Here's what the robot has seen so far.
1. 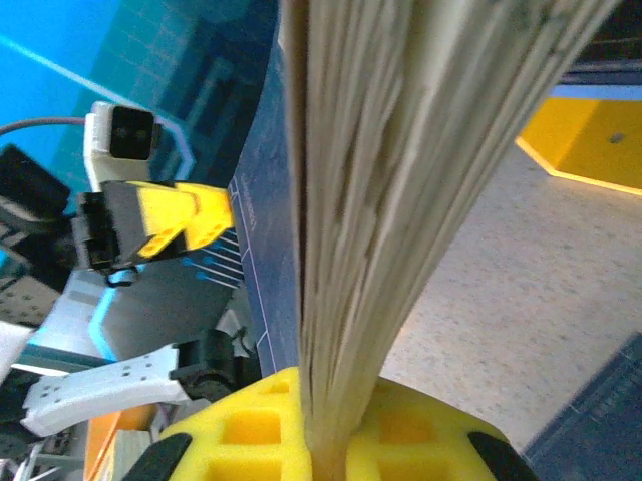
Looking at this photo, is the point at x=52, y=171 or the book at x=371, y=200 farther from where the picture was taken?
point at x=52, y=171

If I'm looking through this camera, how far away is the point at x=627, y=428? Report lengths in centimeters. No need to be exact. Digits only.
24

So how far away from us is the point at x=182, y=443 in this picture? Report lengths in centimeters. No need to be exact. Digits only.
6

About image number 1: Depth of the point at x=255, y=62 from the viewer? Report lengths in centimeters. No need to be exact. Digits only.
73

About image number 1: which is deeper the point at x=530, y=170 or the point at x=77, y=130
point at x=77, y=130

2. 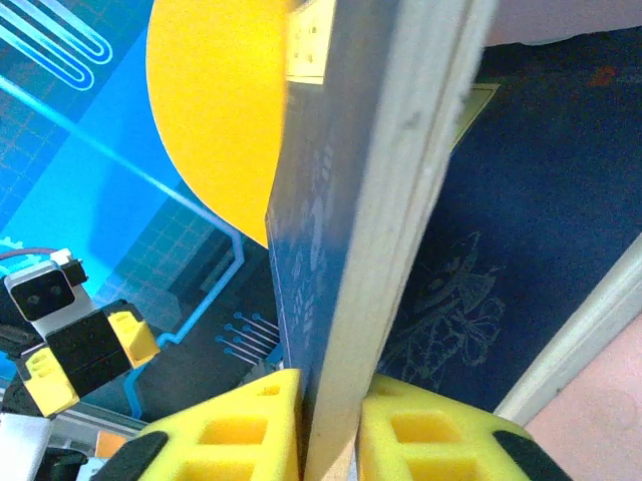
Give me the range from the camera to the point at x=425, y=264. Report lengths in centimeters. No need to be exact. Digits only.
13

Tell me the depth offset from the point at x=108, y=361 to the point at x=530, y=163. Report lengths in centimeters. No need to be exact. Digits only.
-25

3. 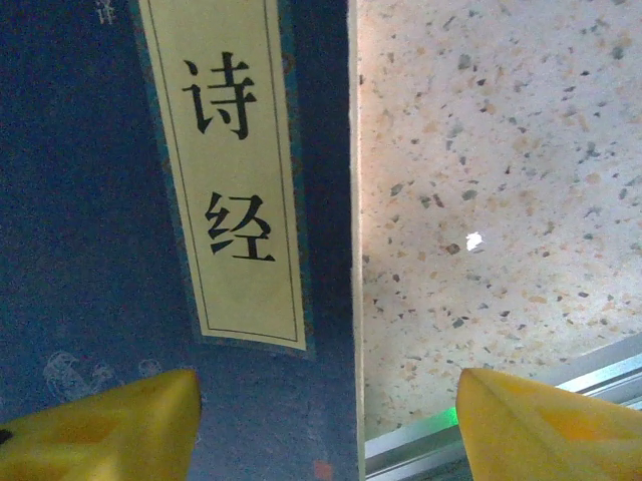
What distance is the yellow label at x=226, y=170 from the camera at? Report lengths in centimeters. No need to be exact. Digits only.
9

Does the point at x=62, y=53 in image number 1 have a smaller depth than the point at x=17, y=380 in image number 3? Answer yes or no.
no

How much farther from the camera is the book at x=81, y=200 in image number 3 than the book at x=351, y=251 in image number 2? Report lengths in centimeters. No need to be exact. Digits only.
3

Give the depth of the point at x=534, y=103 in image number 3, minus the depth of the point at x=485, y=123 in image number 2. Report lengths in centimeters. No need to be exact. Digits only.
-4

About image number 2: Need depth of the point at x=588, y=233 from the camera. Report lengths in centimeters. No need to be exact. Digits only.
9

